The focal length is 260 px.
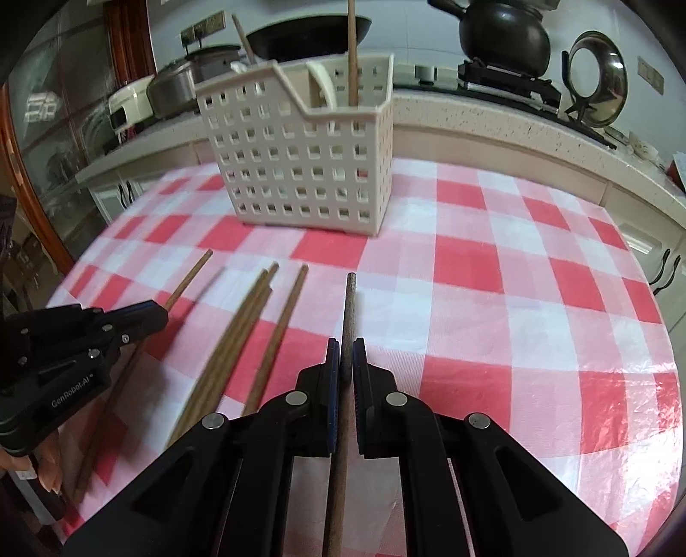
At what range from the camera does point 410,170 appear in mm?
306

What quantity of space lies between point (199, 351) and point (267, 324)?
0.053 m

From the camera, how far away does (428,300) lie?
17.2 centimetres

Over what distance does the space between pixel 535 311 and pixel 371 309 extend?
122 millimetres

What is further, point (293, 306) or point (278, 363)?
point (293, 306)

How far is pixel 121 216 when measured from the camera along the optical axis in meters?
0.341

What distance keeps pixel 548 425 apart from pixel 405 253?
0.532 ft

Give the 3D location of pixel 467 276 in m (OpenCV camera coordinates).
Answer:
(0.092, -0.006, 0.183)

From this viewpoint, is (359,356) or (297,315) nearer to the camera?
(359,356)

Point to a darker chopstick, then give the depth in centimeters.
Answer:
(350, 309), 15.2 centimeters

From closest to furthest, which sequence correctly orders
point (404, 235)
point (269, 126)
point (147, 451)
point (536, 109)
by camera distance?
point (147, 451), point (269, 126), point (404, 235), point (536, 109)

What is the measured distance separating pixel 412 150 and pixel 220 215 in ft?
0.853

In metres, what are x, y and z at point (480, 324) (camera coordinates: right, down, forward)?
(0.088, 0.027, 0.154)

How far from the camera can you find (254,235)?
0.783 ft

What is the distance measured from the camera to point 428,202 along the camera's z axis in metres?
0.254

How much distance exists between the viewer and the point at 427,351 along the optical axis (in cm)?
14.7

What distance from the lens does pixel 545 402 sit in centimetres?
11.2

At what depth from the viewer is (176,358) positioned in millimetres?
153
